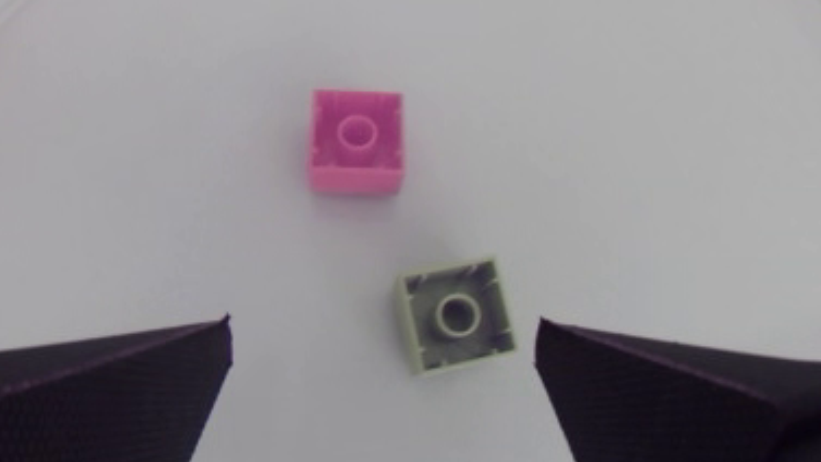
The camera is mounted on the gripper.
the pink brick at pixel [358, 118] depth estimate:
17 centimeters
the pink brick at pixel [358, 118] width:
3 centimeters
